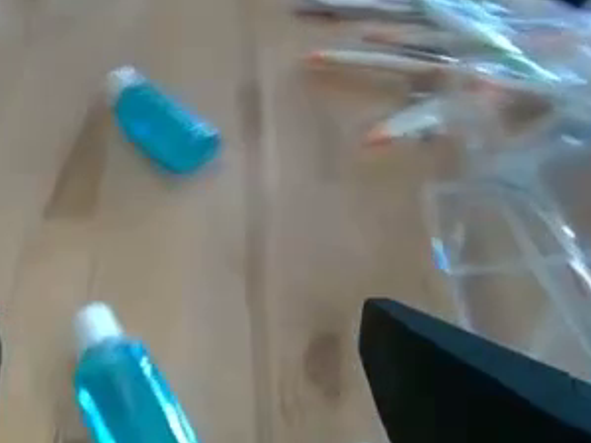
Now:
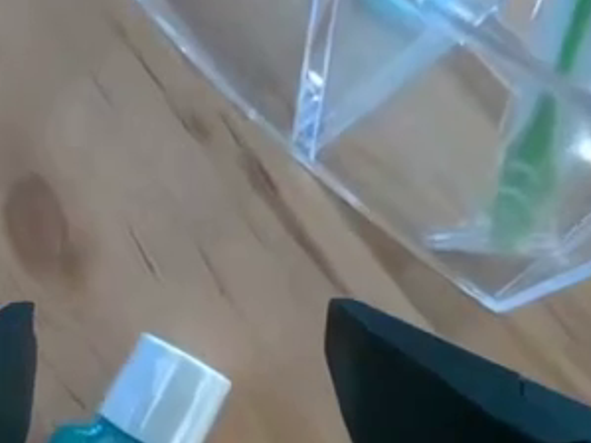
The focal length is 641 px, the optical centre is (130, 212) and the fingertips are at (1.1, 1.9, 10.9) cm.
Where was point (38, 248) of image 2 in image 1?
[319, 374]
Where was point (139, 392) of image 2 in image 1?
out of view
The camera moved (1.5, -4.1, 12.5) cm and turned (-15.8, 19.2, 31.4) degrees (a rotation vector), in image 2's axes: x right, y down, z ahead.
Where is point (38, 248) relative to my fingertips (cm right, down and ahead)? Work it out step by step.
Match in image 1: (319, 374)
Lens distortion: small
With the camera's turn undone = (319, 374) rotated by (15.8, -19.2, -31.4) degrees = (113, 140)
Parallax in y = 140 - 248 = -108 px
Pixels from centre = 140 - 212 = -72 px
Depth = (focal length × move down - pixels from centre × move ahead) / parallax = (641 × (-4.1) - (-72) × 12.5) / (-108) = (-2628.1 - (-900)) / (-108) = -1728.1 / (-108) = 16.0 cm
Right of the camera = (x - centre x) × depth / focal length = (38 - 130) × 16.0 / 641 = -2.3 cm
Down from the camera = (y - centre y) × depth / focal length = (248 - 212) × 16.0 / 641 = 0.9 cm
Offset = (right, down, depth) - fingertips = (-2.3, 0.9, 16.0) - (1.1, 1.9, 10.9) = (-3.4, -1.0, 5.1) cm
Between the fingers? no
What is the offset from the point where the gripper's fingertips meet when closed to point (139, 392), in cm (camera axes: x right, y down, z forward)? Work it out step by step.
Match in image 1: out of view, so can't triangulate
Estimated depth ≈ 12.8 cm
Right of the camera = (x - centre x) × depth / focal length = (139 - 130) × 12.8 / 641 = 0.2 cm
Down from the camera = (y - centre y) × depth / focal length = (392 - 212) × 12.8 / 641 = 3.6 cm
Offset = (right, down, depth) - fingertips = (0.2, 3.6, 12.8) - (1.1, 1.9, 10.9) = (-0.9, 1.7, 1.9) cm
Between the fingers? no
